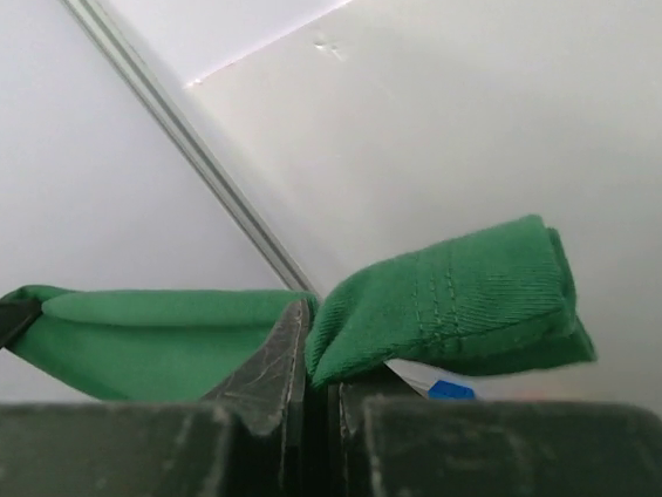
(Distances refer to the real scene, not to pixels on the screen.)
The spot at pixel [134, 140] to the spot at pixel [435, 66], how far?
49.5 centimetres.
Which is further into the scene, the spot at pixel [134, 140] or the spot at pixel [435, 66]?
The spot at pixel [134, 140].
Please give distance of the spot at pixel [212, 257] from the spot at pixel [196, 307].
50.5 centimetres.
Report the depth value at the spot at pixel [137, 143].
74.0 centimetres.
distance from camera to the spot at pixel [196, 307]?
32.2 centimetres.
